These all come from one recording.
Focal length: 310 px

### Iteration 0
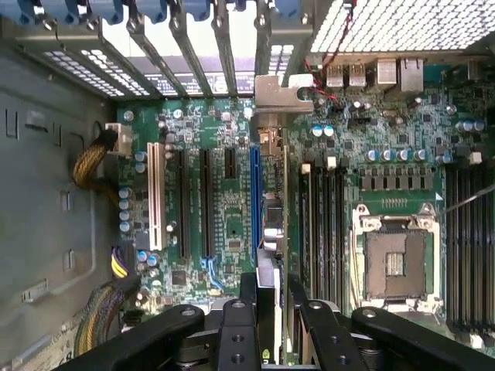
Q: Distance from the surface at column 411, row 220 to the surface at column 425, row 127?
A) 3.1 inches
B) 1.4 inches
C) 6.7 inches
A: A) 3.1 inches
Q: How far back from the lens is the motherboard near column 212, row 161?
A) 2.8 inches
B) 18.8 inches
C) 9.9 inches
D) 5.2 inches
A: C) 9.9 inches
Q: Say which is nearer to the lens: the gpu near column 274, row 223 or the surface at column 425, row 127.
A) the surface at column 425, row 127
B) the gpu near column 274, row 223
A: B) the gpu near column 274, row 223
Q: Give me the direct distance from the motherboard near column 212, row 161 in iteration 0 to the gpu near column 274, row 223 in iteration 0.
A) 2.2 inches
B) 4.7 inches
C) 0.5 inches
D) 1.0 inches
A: B) 4.7 inches

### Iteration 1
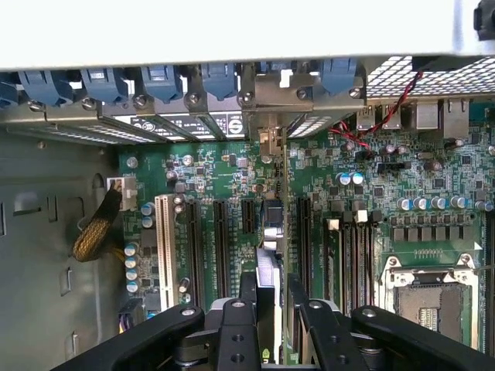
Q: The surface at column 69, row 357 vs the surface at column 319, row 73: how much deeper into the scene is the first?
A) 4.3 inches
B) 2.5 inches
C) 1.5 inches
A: B) 2.5 inches
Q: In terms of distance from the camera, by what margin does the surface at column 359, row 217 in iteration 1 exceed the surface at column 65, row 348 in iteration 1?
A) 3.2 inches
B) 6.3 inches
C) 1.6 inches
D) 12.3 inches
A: C) 1.6 inches

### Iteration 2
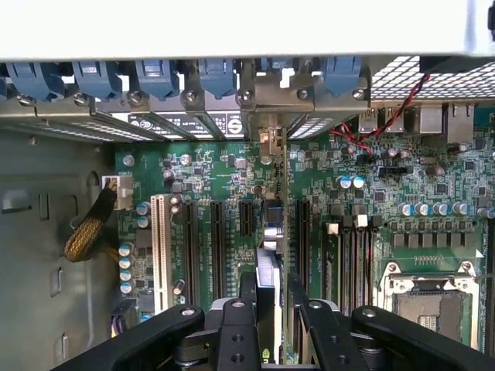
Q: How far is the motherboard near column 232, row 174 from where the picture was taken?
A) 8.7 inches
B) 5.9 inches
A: A) 8.7 inches
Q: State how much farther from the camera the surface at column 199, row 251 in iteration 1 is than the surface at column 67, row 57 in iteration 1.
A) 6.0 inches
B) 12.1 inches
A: A) 6.0 inches
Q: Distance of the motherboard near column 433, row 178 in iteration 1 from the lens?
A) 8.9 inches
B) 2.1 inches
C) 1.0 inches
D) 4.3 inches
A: A) 8.9 inches
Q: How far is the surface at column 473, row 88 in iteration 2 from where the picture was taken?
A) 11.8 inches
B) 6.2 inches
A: B) 6.2 inches
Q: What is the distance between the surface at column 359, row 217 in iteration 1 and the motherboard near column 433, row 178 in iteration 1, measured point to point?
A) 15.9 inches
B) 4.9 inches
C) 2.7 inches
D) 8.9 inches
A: C) 2.7 inches
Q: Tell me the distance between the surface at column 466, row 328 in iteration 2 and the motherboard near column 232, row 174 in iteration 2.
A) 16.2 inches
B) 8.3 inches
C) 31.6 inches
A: B) 8.3 inches
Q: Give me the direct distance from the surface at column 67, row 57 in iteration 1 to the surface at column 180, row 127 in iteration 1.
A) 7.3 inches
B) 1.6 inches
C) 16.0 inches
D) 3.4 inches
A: D) 3.4 inches
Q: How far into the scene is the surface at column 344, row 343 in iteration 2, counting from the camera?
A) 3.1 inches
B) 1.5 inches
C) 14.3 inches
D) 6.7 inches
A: A) 3.1 inches
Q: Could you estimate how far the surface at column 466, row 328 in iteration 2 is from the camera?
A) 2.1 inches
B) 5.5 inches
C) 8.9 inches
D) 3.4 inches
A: C) 8.9 inches
